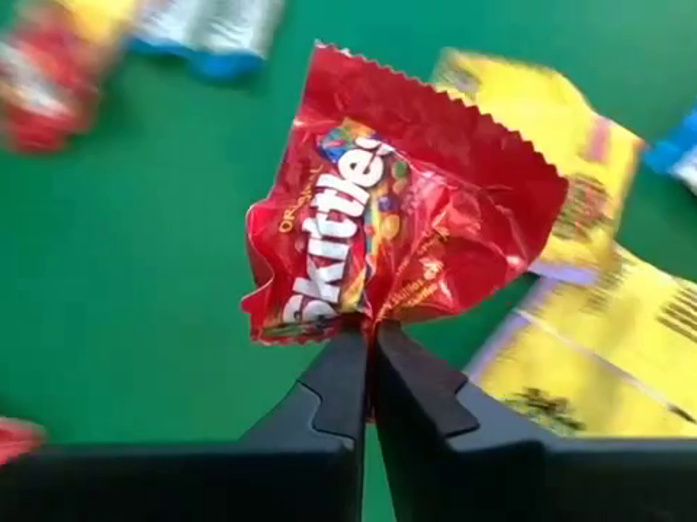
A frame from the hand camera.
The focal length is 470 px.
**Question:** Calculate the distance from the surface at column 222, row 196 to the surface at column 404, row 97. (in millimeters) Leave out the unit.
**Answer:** 119

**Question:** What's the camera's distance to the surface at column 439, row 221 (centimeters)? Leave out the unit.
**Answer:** 10.8

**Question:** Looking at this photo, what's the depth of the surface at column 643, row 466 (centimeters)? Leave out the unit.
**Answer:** 3.5

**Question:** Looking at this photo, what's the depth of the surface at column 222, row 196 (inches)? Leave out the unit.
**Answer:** 8.3

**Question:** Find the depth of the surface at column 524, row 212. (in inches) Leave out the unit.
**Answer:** 4.2

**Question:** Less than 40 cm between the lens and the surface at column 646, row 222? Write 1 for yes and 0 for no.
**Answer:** 1

